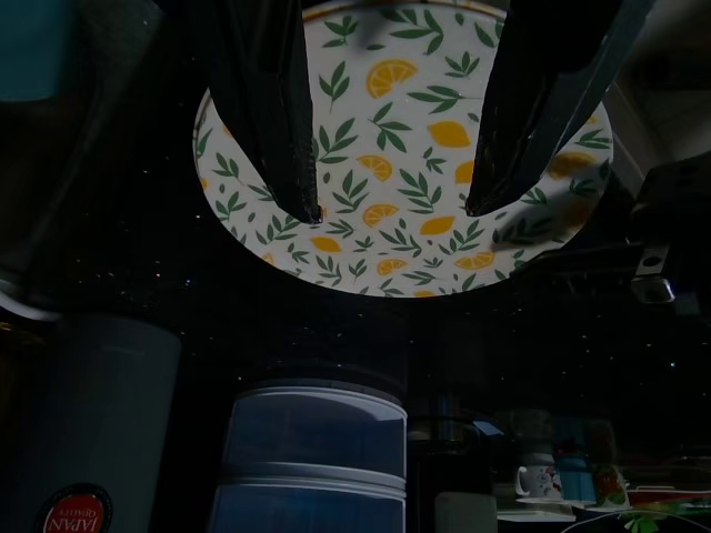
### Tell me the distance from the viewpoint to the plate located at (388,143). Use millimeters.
Approx. 206 mm.

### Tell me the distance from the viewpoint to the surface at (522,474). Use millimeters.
Approx. 747 mm.

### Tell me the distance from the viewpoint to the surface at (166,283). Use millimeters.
Approx. 328 mm.

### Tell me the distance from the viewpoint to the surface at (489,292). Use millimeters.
Approx. 320 mm.

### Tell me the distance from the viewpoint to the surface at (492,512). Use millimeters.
Approx. 660 mm.

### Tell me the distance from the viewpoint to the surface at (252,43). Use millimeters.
Approx. 66 mm.

